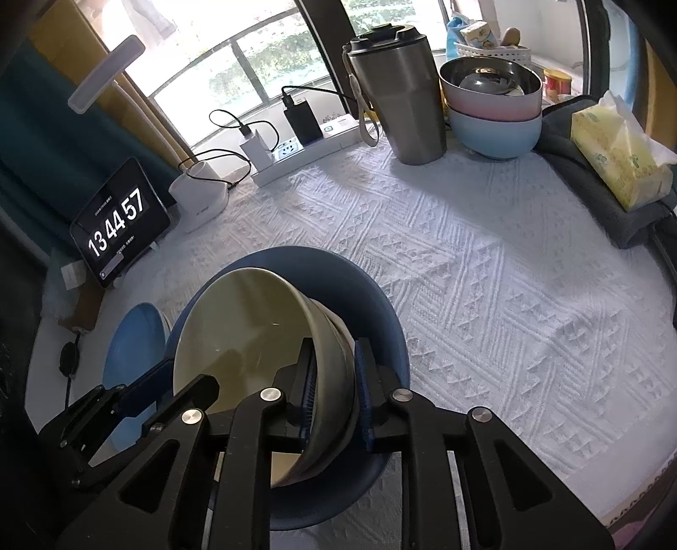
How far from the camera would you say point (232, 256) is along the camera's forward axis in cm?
31.5

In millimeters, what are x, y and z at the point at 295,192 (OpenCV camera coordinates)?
(-54, -115, 339)

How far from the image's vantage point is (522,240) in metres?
0.184

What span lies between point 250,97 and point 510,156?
1876 millimetres

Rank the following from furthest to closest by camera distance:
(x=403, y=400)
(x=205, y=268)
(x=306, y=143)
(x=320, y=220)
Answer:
1. (x=306, y=143)
2. (x=205, y=268)
3. (x=320, y=220)
4. (x=403, y=400)

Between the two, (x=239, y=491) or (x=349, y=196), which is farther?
(x=349, y=196)

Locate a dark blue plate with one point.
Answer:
(372, 305)

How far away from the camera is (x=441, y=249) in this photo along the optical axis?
213mm

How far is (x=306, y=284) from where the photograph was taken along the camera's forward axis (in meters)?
0.161

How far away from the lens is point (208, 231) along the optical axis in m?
0.372

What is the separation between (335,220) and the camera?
280 mm

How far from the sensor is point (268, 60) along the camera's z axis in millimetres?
1280

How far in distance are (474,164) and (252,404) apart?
1.014 ft

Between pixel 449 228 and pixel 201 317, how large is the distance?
215mm

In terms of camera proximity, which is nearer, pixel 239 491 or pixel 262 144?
pixel 239 491

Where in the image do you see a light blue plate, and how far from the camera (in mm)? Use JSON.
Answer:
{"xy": [136, 339], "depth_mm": 271}

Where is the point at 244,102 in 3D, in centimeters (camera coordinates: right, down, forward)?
(-65.3, -126.1, 149.4)

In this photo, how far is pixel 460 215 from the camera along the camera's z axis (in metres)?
0.223

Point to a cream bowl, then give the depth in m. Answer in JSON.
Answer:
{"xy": [237, 322], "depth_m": 0.154}

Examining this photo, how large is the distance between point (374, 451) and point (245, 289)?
11.1 centimetres
